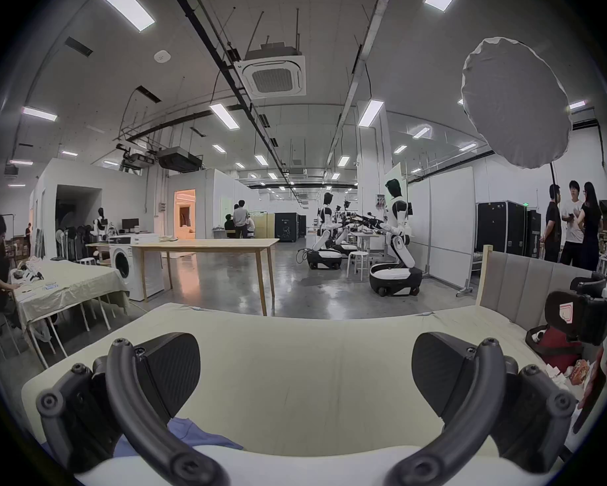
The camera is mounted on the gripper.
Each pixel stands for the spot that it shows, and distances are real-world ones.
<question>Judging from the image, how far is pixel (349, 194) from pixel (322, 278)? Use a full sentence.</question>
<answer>The estimated distance from pixel (322, 278) to pixel (349, 194) is 594 cm.</answer>
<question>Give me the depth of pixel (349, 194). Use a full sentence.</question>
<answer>Along the camera's viewing axis, pixel (349, 194) is 814 cm out.</answer>
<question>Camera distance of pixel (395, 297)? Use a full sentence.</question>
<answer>Relative to the camera, pixel (395, 297) sits at a depth of 217 cm.</answer>
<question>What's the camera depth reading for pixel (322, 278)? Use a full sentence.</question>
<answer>The camera is separated from pixel (322, 278) by 321 cm.</answer>
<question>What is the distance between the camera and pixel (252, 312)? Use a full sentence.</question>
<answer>From the viewpoint of this photo, pixel (252, 312) is 191 cm away.</answer>
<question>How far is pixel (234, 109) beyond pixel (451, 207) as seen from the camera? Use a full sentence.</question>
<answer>With pixel (451, 207) set to zero depth, pixel (234, 109) sits at 119 cm.</answer>
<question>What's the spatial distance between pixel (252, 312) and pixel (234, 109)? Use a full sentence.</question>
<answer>Going straight from pixel (252, 312) to pixel (234, 109) covers 426 cm.</answer>
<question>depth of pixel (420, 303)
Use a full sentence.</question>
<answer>The estimated depth of pixel (420, 303) from the camera is 190 cm.</answer>
